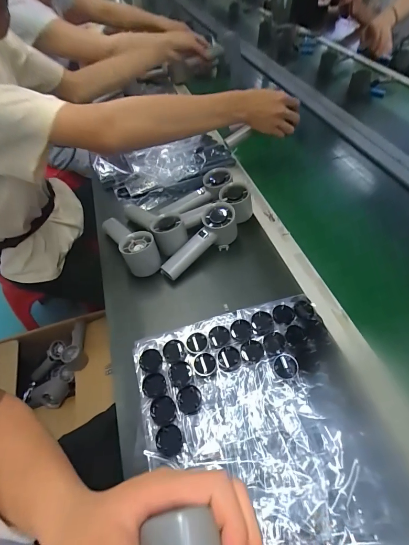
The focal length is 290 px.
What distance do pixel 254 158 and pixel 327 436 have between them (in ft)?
1.887

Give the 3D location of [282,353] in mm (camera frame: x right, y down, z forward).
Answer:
(99, 103, 373)

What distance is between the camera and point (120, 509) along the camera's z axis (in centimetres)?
18.5

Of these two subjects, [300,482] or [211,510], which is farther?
[300,482]

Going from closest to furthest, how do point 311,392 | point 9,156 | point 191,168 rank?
point 311,392 → point 9,156 → point 191,168

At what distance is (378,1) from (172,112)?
1.946 meters

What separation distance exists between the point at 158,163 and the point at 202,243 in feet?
0.866

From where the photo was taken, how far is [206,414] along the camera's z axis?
0.345m

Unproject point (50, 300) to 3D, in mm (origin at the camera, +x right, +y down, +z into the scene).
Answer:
(-693, 124, 1319)

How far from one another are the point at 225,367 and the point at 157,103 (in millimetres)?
412

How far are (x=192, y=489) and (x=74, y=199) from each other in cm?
87.0

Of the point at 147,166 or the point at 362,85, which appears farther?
the point at 362,85

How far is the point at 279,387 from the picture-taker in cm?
36.0

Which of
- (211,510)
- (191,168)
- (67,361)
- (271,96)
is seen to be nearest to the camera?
(211,510)

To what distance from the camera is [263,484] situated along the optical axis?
302 mm

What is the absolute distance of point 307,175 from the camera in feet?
2.343

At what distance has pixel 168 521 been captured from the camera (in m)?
0.172

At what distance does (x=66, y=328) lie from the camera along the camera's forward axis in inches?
36.22

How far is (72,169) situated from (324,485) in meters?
1.256

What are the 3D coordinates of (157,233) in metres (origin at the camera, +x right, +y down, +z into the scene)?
(-0.079, -0.065, 0.486)

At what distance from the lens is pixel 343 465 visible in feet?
1.018

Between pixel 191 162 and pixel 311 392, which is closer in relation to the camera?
pixel 311 392

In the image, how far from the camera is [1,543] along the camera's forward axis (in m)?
0.253
